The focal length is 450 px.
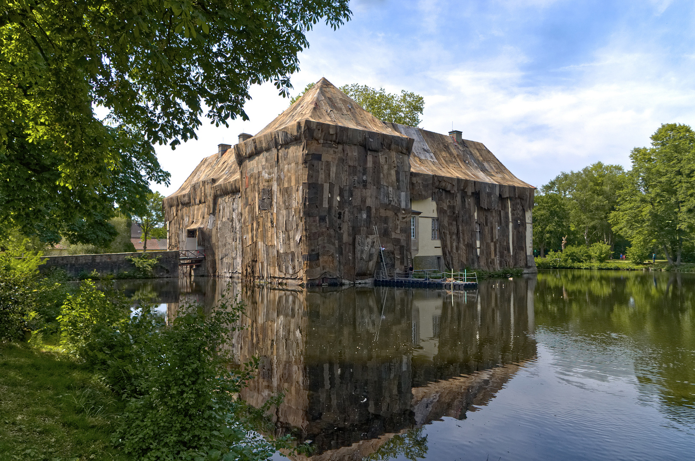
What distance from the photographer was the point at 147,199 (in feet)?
61.2

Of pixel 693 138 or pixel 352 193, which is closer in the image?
pixel 352 193

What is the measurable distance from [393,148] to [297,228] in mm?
9192

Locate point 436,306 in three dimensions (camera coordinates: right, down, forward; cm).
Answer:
(386, 327, 1934)

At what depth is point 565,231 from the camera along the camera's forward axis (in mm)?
61094

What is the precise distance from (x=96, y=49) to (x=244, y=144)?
2824cm

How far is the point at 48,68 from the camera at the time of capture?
6711 millimetres

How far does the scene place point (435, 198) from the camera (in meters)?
36.5

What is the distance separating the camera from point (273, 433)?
21.3 feet

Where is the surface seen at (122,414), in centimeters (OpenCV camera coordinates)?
(-272, 223, 542)

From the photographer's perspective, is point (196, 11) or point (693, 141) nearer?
point (196, 11)

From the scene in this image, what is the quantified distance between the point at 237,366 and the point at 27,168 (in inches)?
244

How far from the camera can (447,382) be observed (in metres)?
8.82

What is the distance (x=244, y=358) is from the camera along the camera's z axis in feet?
33.8

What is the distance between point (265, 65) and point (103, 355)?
573cm

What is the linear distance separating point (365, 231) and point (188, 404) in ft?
82.9

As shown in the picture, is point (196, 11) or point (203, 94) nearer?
point (196, 11)

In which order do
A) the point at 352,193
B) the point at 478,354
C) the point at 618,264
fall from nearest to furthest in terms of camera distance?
1. the point at 478,354
2. the point at 352,193
3. the point at 618,264

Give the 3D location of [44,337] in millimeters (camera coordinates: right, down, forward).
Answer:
(-6084, 2145, 8992)

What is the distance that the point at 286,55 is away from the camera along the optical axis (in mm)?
9156

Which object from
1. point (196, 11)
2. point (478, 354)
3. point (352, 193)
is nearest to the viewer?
point (196, 11)

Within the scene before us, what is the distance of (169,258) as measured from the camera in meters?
38.5

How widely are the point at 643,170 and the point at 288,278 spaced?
1666 inches
